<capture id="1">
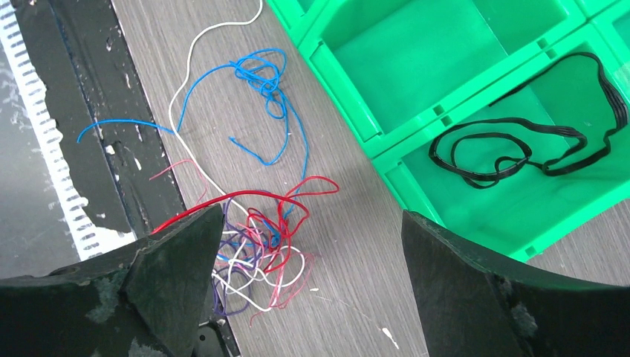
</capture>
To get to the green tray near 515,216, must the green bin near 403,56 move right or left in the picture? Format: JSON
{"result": "right"}
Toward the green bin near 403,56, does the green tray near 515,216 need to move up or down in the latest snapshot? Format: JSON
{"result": "up"}
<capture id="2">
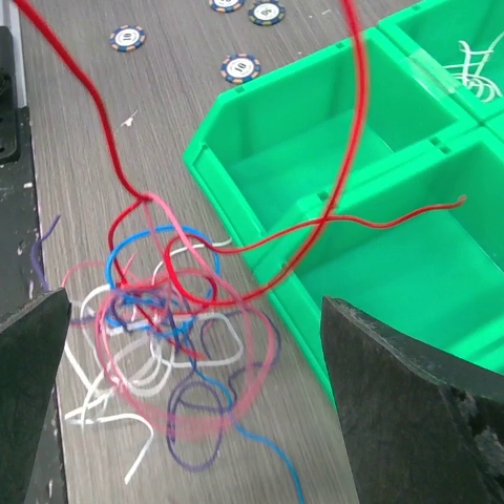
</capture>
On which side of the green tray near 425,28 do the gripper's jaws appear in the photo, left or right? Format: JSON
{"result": "left"}
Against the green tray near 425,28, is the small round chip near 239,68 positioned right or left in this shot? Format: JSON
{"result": "left"}
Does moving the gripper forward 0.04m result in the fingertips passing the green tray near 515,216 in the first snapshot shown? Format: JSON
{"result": false}
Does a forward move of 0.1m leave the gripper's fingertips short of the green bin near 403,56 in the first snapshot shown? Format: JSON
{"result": true}
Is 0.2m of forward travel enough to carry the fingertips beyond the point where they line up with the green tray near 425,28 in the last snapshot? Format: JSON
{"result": false}
